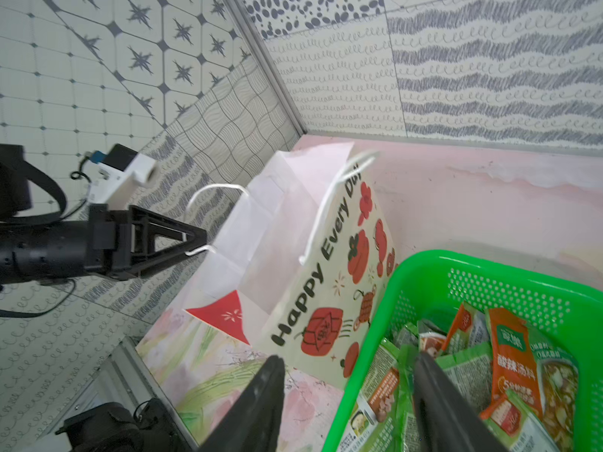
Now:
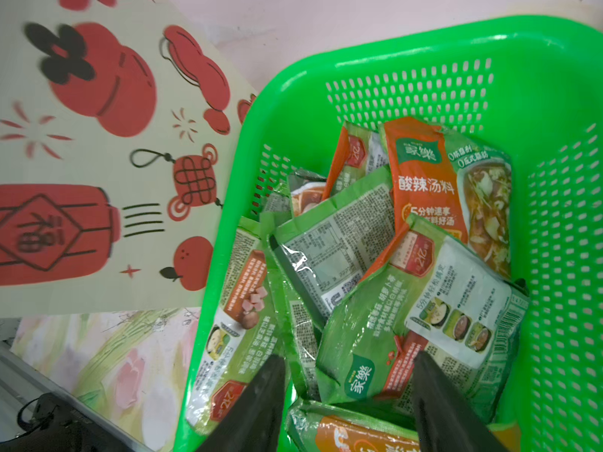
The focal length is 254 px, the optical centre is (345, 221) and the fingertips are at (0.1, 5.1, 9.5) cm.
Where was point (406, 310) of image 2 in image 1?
out of view
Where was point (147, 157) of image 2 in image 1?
[357, 294]
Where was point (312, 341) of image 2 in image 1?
[416, 450]
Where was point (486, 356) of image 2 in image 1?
out of view
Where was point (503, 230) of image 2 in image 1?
[569, 421]
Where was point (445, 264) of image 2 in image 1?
[527, 433]
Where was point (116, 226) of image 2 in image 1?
[339, 330]
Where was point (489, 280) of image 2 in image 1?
out of view
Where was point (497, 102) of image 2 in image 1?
[570, 323]
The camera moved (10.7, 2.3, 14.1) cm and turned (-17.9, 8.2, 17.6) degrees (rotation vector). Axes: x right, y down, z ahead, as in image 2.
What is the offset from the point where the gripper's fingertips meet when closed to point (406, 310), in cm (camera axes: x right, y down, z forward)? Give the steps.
Same point in image 1: out of view, so can't triangulate
Depth by eye ≈ 15.9 cm
Right of the camera ≈ 3.8 cm
Down from the camera ≈ 5.2 cm
Offset = (right, down, depth) − fingertips = (3.8, 5.2, 15.9) − (0.1, 5.1, 9.5) = (3.7, 0.1, 6.4) cm
Would the fingertips close on that exact spot? no
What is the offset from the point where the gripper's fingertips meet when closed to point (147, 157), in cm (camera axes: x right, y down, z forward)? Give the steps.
Same point in image 1: (357, 294)
Lens distortion: small
With the camera's turn undone = (357, 294) rotated by (17.9, -8.2, -17.6) degrees = (330, 213)
Parallax in x = 330 − 147 = 183 px
Pixels from centre = 330 − 345 = -15 px
Depth = (focal length × move right − pixels from centre × move ahead) ÷ parallax = (254 × 10.7 − (-15) × 14.1) ÷ 183 = (2717.8 − (-211.5)) ÷ 183 = 2929.3 ÷ 183 = 16.0 cm
Right of the camera ≈ -12.5 cm
Down from the camera ≈ -3.8 cm
Offset = (right, down, depth) − fingertips = (-12.5, -3.8, 16.0) − (0.1, 5.1, 9.5) = (-12.6, -8.9, 6.5) cm
Would the fingertips close on that exact spot? no
